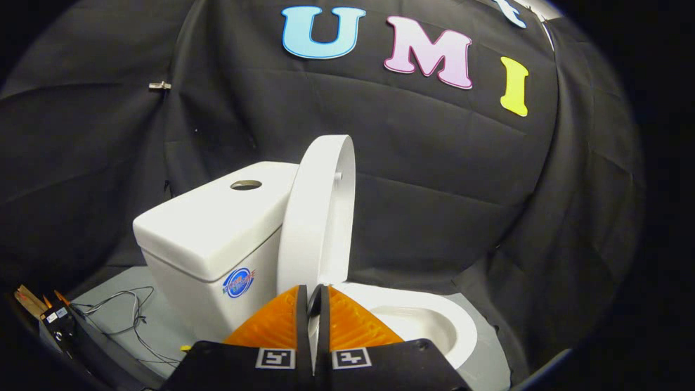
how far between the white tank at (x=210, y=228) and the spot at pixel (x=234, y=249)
3.2 centimeters
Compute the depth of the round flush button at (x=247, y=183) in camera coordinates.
31.5 centimeters
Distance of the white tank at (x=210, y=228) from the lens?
18.2 centimeters
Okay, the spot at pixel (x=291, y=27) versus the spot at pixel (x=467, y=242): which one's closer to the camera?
the spot at pixel (x=291, y=27)
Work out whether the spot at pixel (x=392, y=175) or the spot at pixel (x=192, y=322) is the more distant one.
the spot at pixel (x=392, y=175)
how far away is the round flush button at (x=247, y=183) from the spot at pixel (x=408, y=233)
80.2 centimeters
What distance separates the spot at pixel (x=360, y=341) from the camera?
8.1 centimeters
